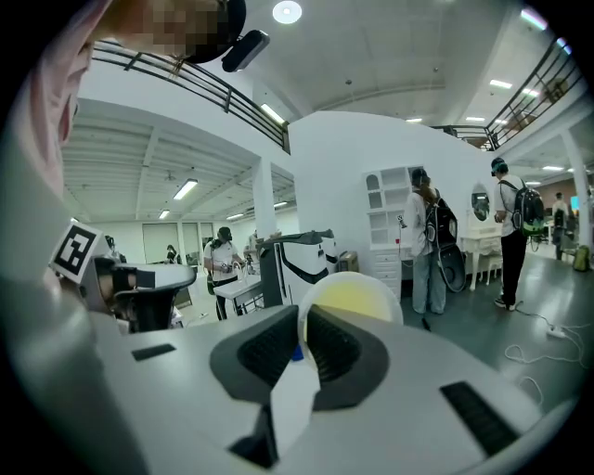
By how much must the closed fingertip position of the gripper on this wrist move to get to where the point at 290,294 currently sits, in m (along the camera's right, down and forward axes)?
(-0.120, 0.512, 1.163)

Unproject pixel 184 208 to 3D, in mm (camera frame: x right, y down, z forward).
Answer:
(-4193, -960, 3990)

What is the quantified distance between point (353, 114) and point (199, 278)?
511.5 centimetres

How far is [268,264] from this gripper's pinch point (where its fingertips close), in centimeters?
135.2

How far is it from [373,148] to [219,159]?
2692mm

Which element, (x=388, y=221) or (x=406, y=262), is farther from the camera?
(x=388, y=221)

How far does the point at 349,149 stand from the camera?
2.183 m

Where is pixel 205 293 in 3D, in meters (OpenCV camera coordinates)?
(-2.562, 1.527, 3.064)

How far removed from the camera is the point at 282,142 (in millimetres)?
2832

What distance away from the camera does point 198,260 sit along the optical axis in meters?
4.793

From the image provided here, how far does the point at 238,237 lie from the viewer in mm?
5295

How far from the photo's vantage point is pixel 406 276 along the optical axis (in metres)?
1.909

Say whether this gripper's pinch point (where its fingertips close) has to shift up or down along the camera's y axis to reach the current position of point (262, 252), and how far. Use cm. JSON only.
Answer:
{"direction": "down", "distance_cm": 13.0}

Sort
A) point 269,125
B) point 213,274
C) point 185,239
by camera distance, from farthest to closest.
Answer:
point 185,239, point 269,125, point 213,274

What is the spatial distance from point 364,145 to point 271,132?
74.01 inches

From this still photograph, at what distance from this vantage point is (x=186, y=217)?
4.414 metres

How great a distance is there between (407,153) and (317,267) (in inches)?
89.66

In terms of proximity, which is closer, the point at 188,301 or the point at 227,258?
the point at 227,258

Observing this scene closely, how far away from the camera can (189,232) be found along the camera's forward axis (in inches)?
182.26

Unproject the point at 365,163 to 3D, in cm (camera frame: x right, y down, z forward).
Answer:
(103.3, -120.1, 207.3)

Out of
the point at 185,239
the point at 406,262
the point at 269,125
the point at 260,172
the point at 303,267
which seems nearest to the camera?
the point at 303,267

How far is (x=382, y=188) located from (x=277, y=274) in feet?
6.058

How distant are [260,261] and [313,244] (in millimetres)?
599

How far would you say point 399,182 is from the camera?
175.6 centimetres

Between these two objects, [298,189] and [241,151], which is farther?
[298,189]

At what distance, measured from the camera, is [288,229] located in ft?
17.255

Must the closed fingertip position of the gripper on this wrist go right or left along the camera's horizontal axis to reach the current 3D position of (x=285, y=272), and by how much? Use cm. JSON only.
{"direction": "left", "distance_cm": 16.2}
